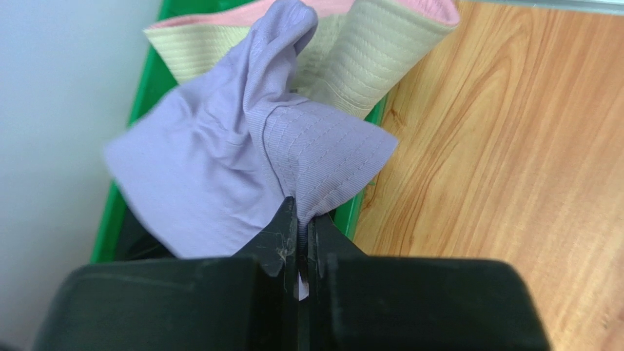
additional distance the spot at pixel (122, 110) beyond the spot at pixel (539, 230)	14 cm
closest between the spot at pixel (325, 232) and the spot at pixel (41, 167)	the spot at pixel (325, 232)
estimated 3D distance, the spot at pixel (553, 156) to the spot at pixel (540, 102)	4 cm
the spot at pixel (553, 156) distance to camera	21 cm
